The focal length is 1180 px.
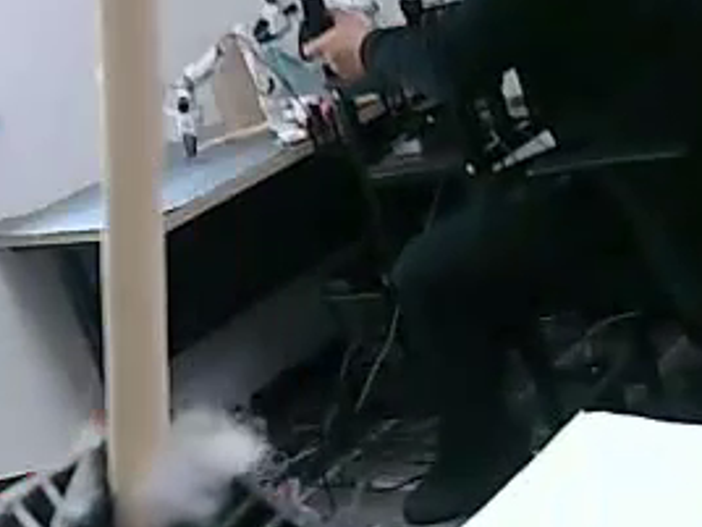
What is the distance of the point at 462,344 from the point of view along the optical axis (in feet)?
6.857

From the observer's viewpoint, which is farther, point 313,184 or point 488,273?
point 313,184

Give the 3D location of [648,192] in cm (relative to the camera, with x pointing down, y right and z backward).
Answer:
(-10.4, 42.7, -179.4)

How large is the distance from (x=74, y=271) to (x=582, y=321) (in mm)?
995

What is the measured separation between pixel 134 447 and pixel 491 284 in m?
1.867

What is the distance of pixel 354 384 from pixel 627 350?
0.577 metres

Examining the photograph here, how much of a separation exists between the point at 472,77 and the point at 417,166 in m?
0.240

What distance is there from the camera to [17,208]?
91.24 inches

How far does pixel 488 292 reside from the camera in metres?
1.988

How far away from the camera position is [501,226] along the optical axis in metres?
1.928

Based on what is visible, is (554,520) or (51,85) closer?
(554,520)

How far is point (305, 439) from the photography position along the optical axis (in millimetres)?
2596

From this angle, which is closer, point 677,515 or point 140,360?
point 140,360

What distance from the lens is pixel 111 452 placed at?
0.124m

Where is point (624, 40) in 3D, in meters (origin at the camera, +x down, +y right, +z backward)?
(-0.320, 0.388, -1.761)

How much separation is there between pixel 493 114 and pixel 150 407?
6.387 feet

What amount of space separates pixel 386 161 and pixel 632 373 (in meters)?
0.637

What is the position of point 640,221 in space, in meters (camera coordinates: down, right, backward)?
(-0.063, 0.423, -1.823)

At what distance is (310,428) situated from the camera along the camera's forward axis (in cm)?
263.0

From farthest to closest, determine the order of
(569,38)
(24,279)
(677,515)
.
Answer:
(24,279) → (569,38) → (677,515)

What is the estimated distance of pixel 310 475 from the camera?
8.140 ft

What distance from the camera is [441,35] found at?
1.850 meters

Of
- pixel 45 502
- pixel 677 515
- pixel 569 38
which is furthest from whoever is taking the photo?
pixel 569 38
